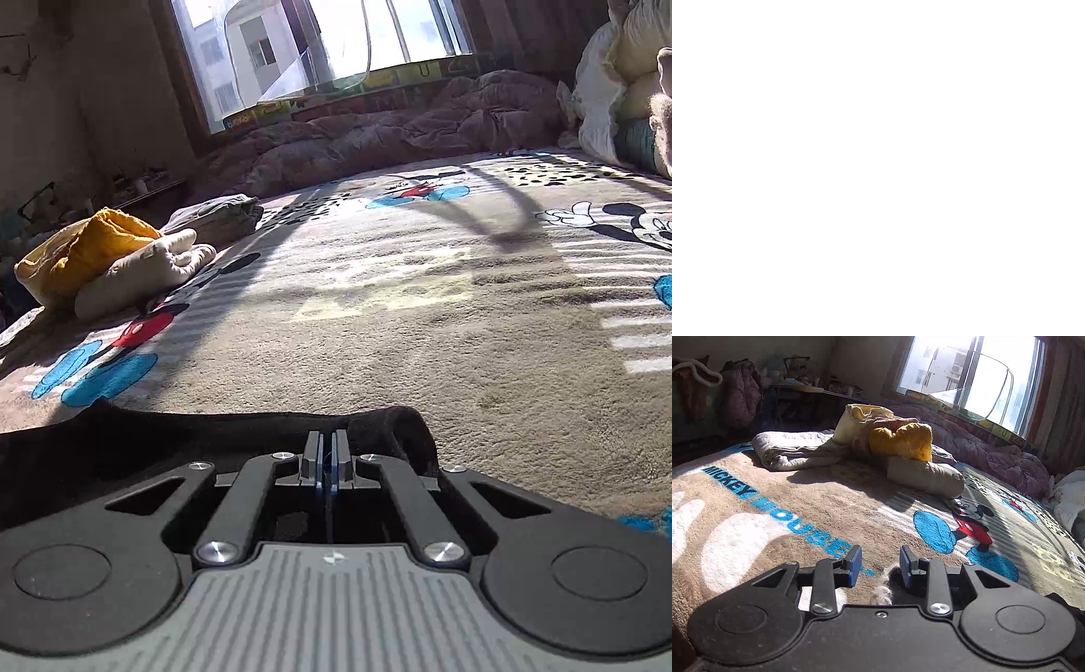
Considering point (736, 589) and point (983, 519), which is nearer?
point (736, 589)

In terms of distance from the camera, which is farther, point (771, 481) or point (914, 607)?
point (771, 481)

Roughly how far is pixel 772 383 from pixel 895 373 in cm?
112.2

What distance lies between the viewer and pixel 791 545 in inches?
7.64

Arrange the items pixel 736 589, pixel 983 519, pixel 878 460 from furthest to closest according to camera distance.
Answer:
pixel 878 460
pixel 983 519
pixel 736 589

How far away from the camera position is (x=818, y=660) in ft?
0.12

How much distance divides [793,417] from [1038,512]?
1.54m

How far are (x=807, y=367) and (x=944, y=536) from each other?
1.78 m

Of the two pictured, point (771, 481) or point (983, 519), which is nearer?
point (771, 481)

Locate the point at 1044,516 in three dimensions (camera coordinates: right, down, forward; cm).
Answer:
(87.3, 6.5, 76.8)

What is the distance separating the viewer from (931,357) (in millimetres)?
1426

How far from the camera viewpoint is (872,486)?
41.0cm

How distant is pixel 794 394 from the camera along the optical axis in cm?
102.0

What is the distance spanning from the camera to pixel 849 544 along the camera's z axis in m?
0.23

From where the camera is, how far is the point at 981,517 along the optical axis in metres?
0.43

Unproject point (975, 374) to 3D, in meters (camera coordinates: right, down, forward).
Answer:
(0.897, -1.211, 1.390)

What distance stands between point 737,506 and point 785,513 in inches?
2.74

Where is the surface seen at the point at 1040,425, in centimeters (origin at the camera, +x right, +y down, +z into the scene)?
(148.7, -72.6, 125.4)

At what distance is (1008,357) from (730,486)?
220.7cm

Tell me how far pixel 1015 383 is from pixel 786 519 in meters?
2.07

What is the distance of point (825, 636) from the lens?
0.154 feet

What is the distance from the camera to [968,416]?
1.46 meters

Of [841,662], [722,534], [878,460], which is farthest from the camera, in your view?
[878,460]
